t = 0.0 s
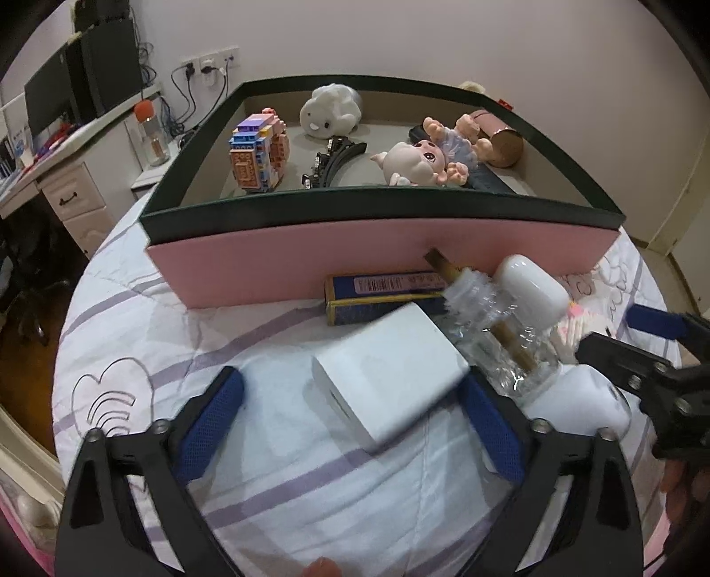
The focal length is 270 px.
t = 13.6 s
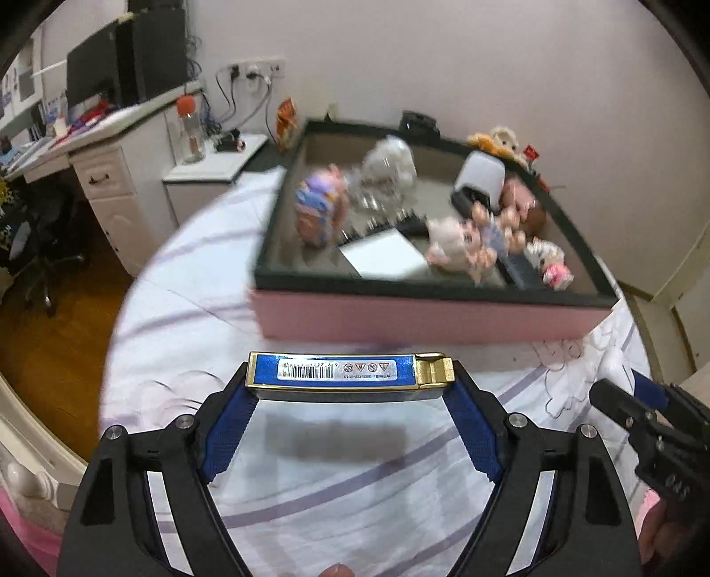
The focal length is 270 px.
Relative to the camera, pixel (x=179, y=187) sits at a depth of 78.8 cm.
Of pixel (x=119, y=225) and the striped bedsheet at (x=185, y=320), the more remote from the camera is pixel (x=119, y=225).
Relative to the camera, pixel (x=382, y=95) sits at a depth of 84.8 cm.
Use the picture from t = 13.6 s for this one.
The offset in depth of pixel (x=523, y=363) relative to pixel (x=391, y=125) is -77.3 cm.
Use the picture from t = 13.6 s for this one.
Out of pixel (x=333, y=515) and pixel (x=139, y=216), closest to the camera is pixel (x=333, y=515).
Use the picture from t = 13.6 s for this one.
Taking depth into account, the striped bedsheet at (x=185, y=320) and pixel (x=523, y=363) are 24.0 cm apart.
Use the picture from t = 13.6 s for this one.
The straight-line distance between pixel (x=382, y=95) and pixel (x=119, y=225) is 111.0 cm.
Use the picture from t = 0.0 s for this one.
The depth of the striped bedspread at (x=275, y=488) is 8.0 cm.
